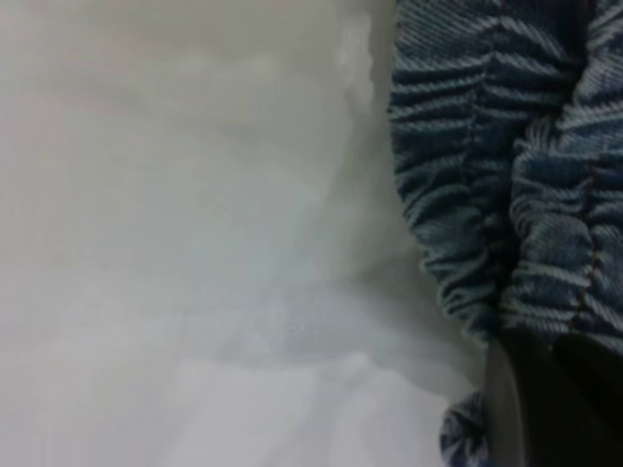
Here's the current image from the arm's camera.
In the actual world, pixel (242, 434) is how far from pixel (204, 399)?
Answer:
1.7 centimeters.
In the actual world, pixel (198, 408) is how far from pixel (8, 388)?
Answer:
4.4 centimeters.
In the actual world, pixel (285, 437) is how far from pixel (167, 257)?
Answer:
6.6 centimeters.
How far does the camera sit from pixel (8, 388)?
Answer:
13.7 centimeters.
